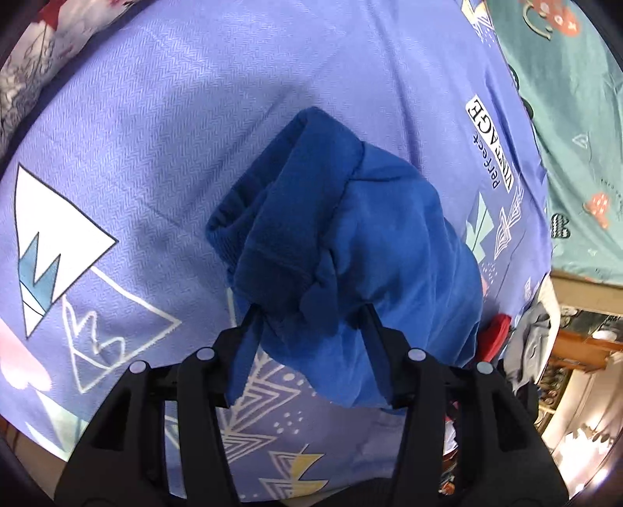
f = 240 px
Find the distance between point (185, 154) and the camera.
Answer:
114 mm.
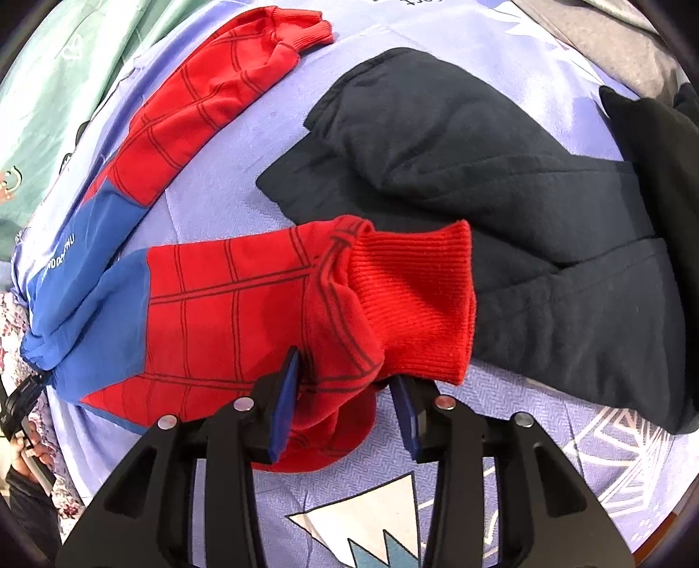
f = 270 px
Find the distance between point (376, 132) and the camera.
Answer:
116 mm.
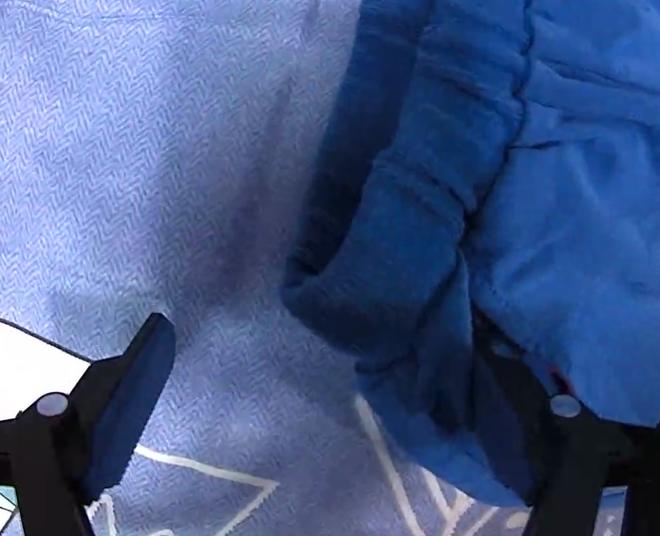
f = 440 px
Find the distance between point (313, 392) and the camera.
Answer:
131 mm.
